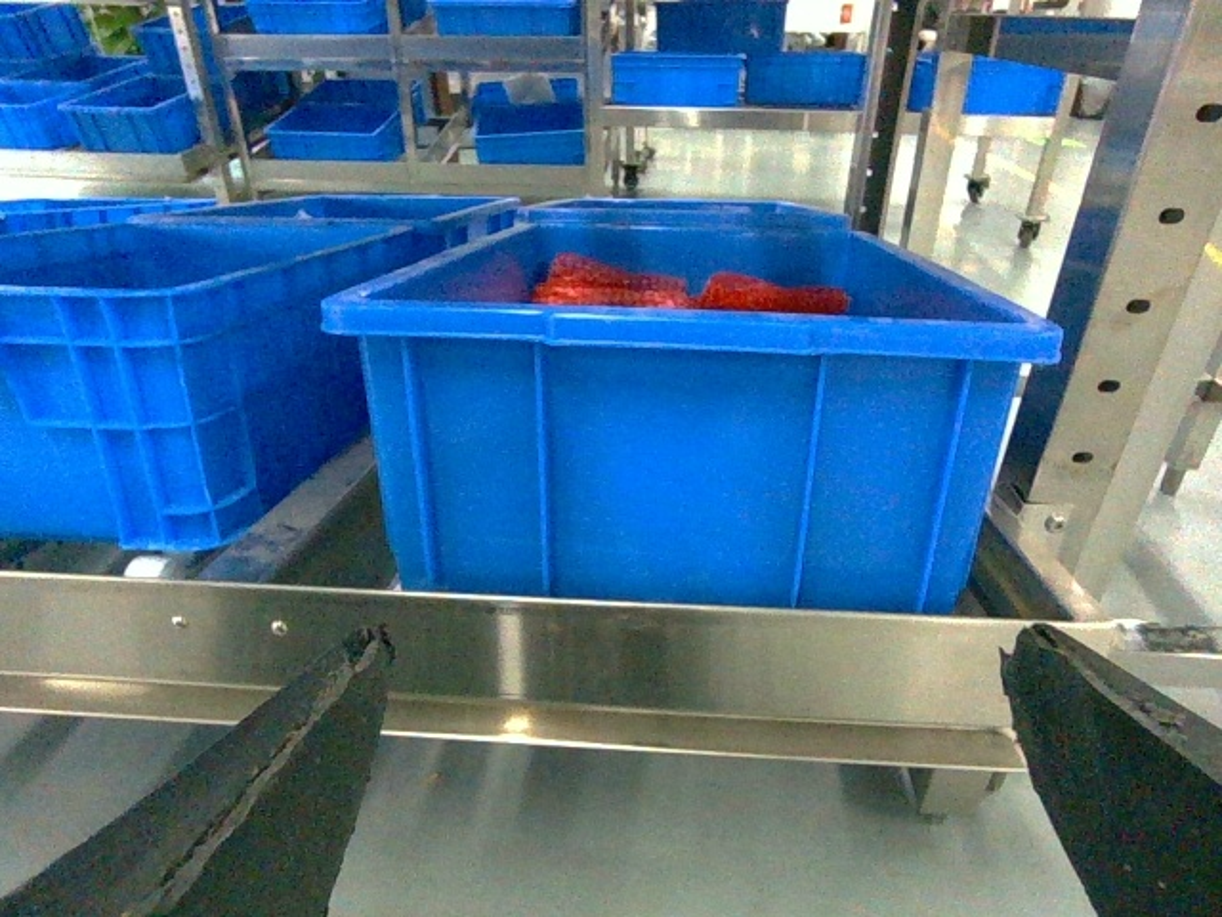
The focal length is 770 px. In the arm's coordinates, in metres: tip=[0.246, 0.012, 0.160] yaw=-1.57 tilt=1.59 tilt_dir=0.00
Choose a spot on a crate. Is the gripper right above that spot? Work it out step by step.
Crate: at (688, 423)
Going straight down, the gripper lands: below the image
Gap right in the image ≈ 0.019 m
Gap up in the image ≈ 0.268 m
Image right, in the arm's axes = (cos(yaw), sin(yaw)) = (cos(-1.57), sin(-1.57)) = (0.001, -1.000)
Image up, in the arm's axes = (-sin(yaw), cos(yaw)) = (1.000, 0.001)
Move = gap right × image right + gap up × image up = 0.019 × (0.001, -1.000) + 0.268 × (1.000, 0.001) = (0.268, -0.019) m
New position = tip + move = (0.246, 0.012) + (0.268, -0.019) = (0.514, -0.007) m
Length of the move = √(0.268² + (-0.019)²) = 0.269 m
Lined up (within 0.02 m)? 0.269 ≥ 0.02, so no
